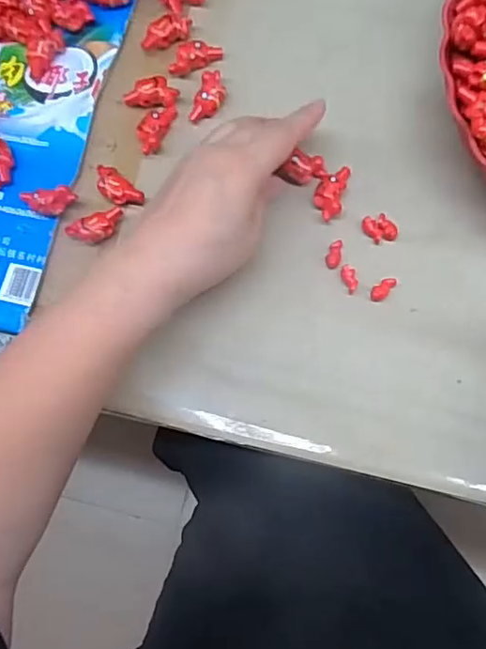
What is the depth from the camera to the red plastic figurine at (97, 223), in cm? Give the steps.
Edge pixels: (65, 234), (124, 211)
True span across the line of sight ≈ 4.2 cm
Apparent span = √((124 − 65)² + (234 − 211)²) = 63 px
Focal length ≈ 550 px
Distance = focal length × true span / apparent span = 550 × 4.2 / 63 = 36.7 cm
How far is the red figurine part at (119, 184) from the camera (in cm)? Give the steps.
Edge pixels: (97, 166), (142, 205)
True span across the line of sight ≈ 4.0 cm
Apparent span = √((142 − 97)² + (205 − 166)²) = 60 px
Distance = focal length × true span / apparent span = 550 × 4.0 / 60 = 36.7 cm
